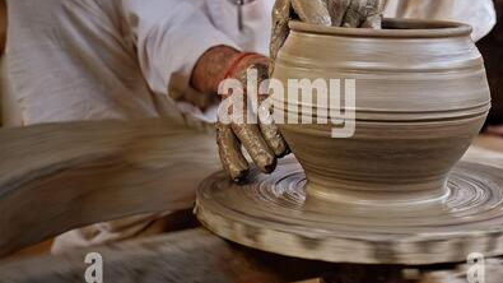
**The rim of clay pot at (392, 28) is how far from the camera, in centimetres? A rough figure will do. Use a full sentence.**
The estimated depth of the rim of clay pot at (392, 28) from the camera is 160 centimetres.

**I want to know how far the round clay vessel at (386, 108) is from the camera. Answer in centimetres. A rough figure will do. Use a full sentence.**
In camera coordinates, the round clay vessel at (386, 108) has a depth of 139 centimetres.

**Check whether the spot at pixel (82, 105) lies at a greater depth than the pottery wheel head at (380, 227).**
Yep

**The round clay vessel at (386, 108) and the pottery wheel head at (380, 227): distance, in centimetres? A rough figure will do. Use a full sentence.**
The estimated distance from the pottery wheel head at (380, 227) to the round clay vessel at (386, 108) is 13 centimetres.

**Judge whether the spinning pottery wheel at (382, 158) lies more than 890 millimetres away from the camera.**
Yep

